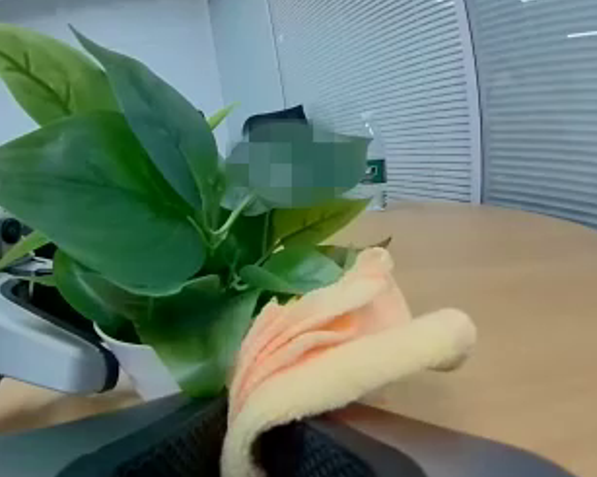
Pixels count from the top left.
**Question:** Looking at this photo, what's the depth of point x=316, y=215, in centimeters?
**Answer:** 14.0 centimeters

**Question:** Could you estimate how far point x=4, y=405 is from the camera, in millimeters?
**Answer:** 162 millimeters

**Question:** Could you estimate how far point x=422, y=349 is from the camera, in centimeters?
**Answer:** 8.6 centimeters

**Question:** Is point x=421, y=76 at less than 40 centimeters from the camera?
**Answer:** Nope

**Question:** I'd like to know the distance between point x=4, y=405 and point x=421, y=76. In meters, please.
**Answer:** 1.163 meters

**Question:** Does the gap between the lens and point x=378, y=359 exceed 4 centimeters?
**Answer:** Yep

